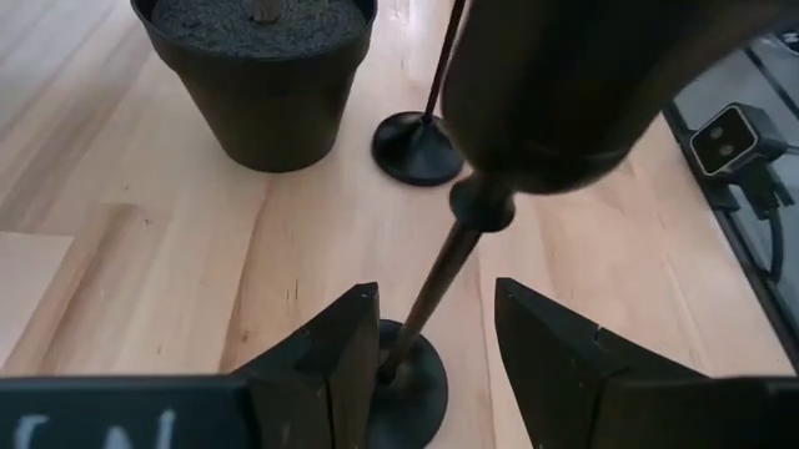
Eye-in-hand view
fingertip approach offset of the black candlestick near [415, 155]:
0.19 m
